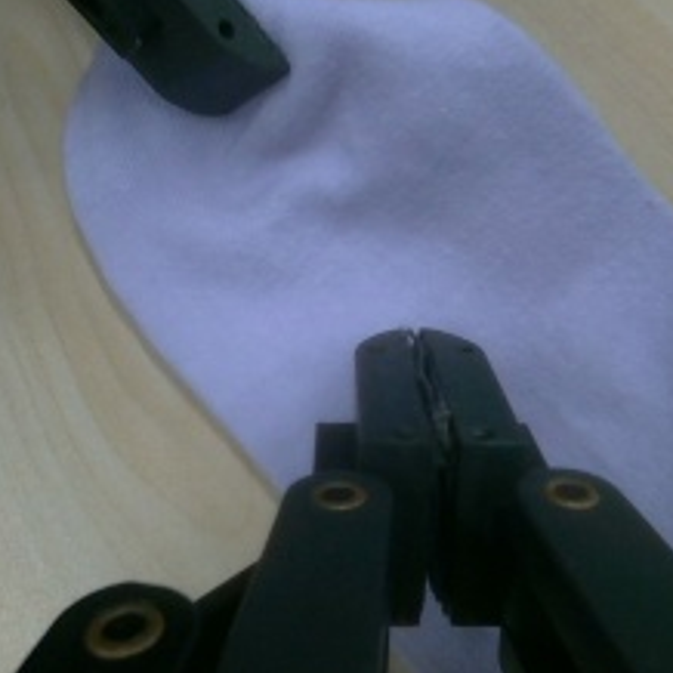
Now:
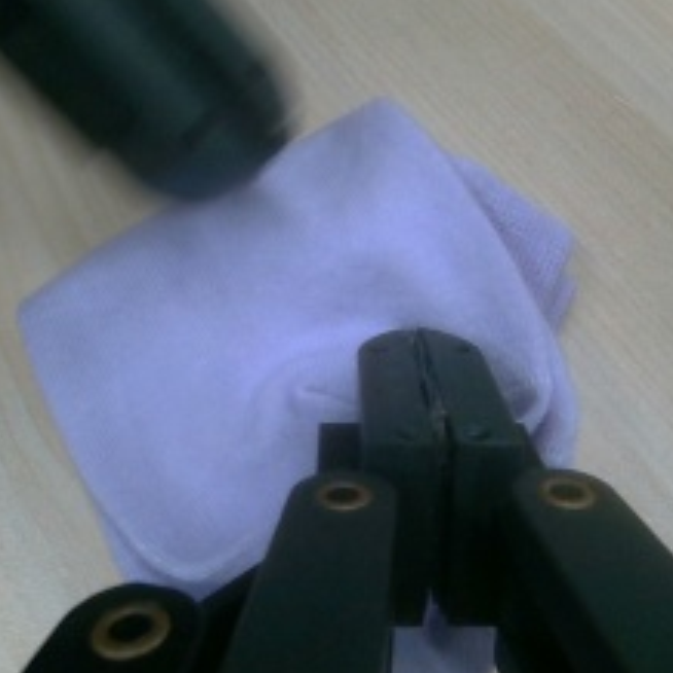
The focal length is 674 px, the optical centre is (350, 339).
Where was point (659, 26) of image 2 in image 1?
out of view
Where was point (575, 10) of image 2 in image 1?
out of view
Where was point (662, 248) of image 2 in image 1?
out of view
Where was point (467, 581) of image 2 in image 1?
on the gripper
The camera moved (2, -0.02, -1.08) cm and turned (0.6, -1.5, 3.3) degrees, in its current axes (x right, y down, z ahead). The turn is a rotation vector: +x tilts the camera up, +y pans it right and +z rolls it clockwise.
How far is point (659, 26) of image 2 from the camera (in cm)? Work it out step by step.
In image 1: out of view, so can't triangulate
Estimated depth ≈ 15.2 cm
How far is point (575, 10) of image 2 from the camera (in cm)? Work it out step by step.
In image 1: out of view, so can't triangulate
Estimated depth ≈ 15.6 cm
